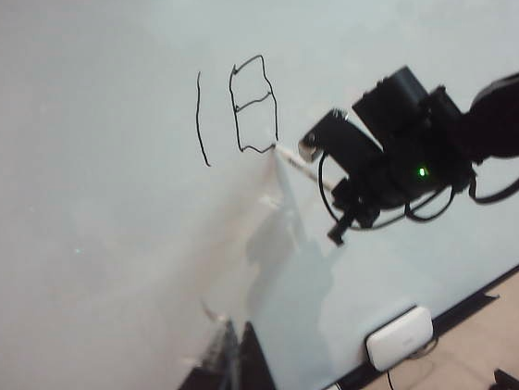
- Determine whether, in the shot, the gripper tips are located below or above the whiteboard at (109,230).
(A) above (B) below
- B
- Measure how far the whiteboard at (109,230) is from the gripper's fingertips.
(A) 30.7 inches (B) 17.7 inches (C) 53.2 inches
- B
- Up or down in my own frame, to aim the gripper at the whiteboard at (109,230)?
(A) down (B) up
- A
